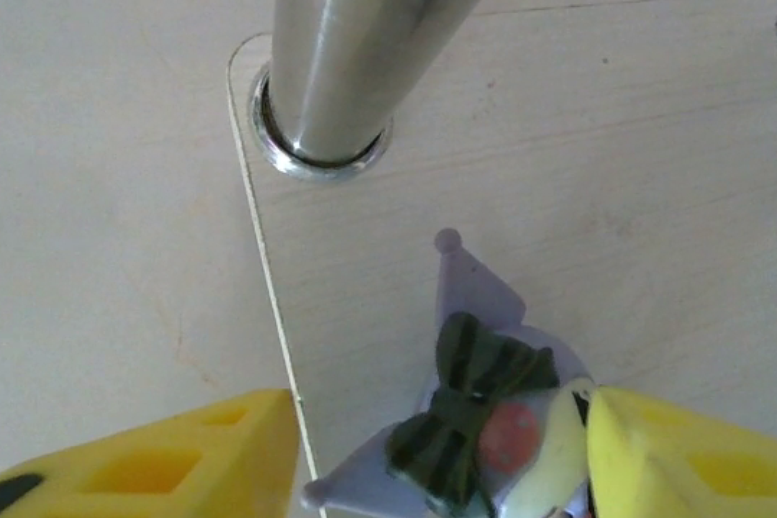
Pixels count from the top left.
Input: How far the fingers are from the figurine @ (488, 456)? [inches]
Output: 0.4
